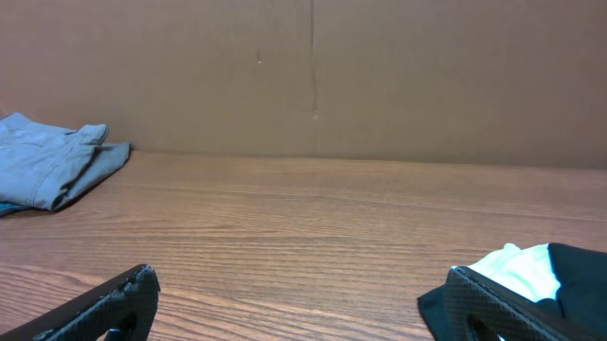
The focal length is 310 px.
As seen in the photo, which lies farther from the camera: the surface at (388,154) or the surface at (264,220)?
surface at (388,154)
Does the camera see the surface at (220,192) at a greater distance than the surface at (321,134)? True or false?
False.
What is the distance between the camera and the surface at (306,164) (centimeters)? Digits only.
62
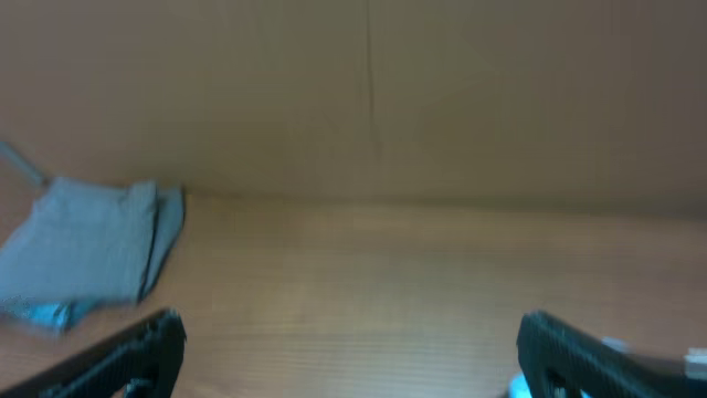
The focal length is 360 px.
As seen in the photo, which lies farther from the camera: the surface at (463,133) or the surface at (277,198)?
surface at (277,198)
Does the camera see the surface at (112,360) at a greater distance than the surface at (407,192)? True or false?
False.
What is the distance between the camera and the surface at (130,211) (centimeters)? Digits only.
68
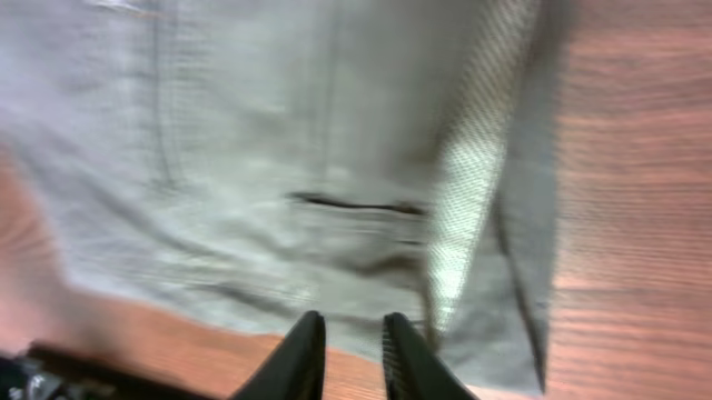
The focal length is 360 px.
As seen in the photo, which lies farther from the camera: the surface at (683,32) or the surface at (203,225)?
surface at (203,225)
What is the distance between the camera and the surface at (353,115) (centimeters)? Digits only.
15
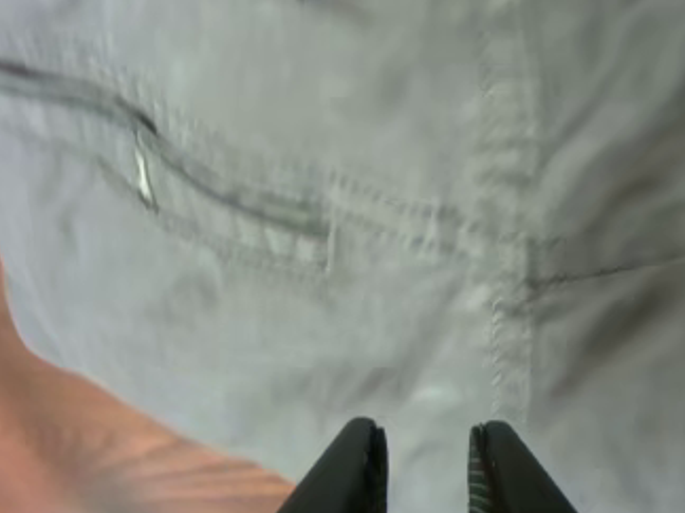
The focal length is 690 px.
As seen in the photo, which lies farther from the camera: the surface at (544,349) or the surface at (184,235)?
surface at (184,235)
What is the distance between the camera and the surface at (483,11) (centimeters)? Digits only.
14
